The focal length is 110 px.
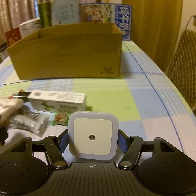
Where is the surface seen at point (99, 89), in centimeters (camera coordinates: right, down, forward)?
(0.4, -2.1, 28.1)

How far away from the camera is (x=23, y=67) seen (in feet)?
0.945

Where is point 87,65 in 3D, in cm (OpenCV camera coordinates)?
(-2.7, -8.5, 28.6)

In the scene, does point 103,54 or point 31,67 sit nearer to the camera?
point 103,54

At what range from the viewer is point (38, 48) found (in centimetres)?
24.4

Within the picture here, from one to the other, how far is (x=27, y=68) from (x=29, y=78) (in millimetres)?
42

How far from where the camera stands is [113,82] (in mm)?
301

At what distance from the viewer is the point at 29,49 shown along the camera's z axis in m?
0.245

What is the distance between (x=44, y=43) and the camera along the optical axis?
0.778 ft

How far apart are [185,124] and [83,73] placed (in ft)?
0.962

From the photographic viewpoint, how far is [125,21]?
504mm

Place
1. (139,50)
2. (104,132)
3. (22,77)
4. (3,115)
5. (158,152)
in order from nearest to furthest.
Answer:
1. (158,152)
2. (104,132)
3. (3,115)
4. (22,77)
5. (139,50)

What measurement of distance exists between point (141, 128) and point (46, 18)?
0.621m

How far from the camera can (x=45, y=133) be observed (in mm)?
190

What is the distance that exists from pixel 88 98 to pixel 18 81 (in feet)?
0.882

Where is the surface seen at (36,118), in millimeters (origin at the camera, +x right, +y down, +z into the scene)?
(-117, 38, 189)

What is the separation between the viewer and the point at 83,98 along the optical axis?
204mm

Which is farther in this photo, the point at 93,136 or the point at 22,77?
the point at 22,77

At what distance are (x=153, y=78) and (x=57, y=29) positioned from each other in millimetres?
411

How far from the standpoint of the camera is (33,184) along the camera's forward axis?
3.3 centimetres

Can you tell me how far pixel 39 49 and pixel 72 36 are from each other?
0.096 metres

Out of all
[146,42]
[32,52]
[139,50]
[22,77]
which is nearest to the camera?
[32,52]

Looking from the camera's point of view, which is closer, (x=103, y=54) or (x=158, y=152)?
(x=158, y=152)
